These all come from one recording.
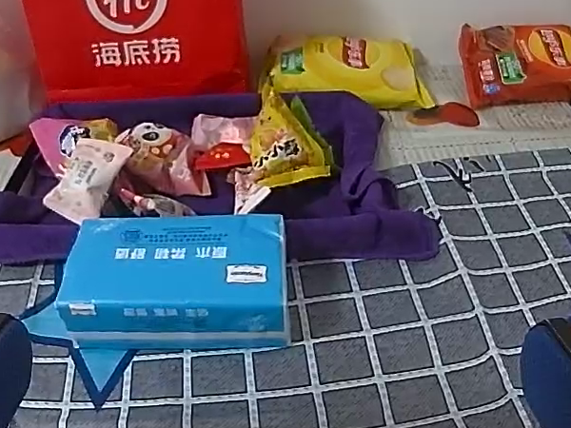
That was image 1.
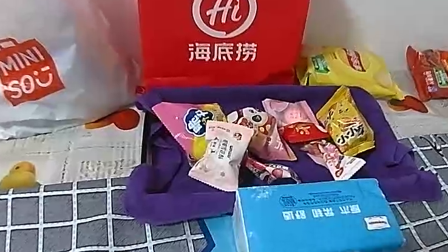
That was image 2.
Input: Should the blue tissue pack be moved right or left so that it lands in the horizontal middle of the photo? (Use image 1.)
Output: right
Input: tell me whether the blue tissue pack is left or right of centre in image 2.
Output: right
